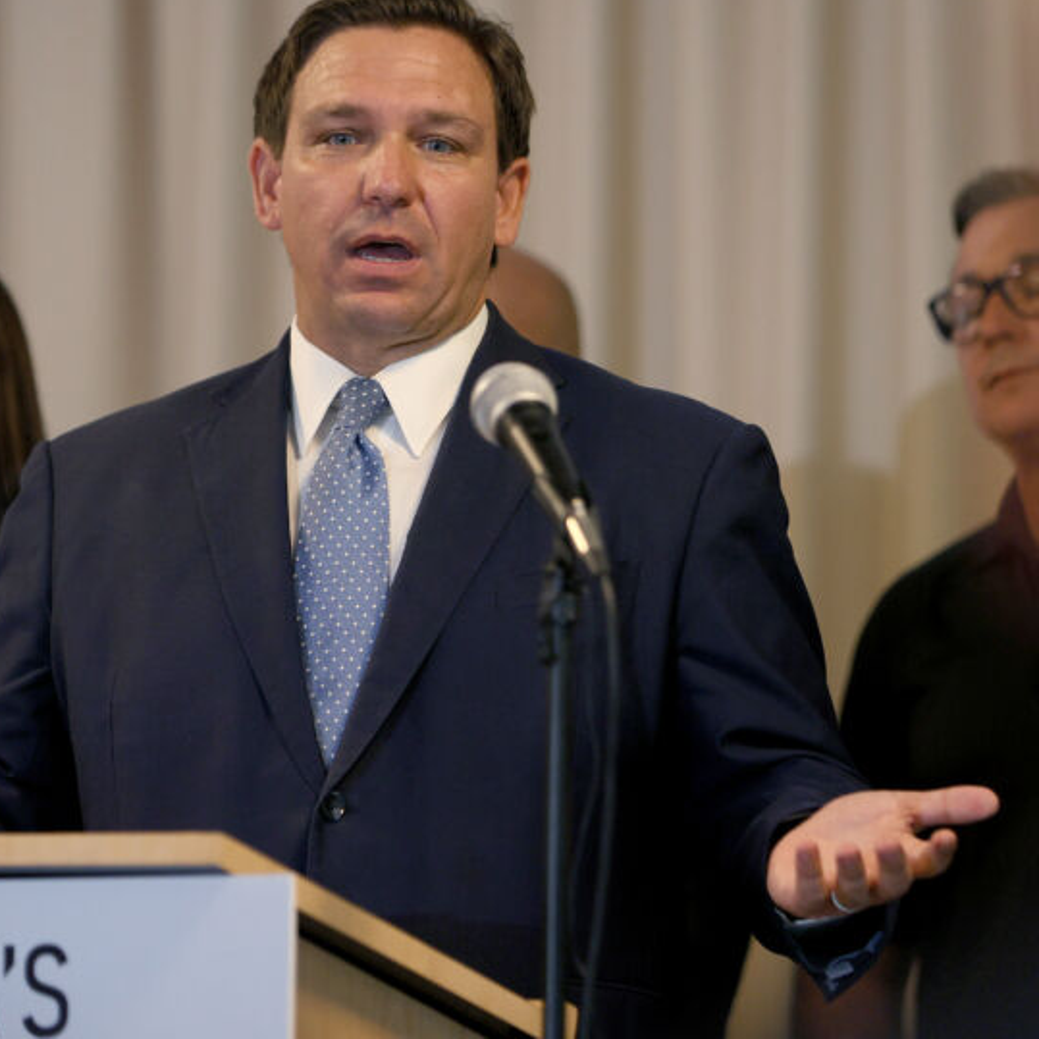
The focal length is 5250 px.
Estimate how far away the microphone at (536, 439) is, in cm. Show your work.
Edges: (470, 391), (607, 567)
Physical span across the line of sight ≈ 12.2 cm
Apparent span = √((607 − 470)² + (567 − 391)²) = 223 px
Depth = focal length × physical span / apparent span = 5250 × 12.2 / 223 = 287.2 cm
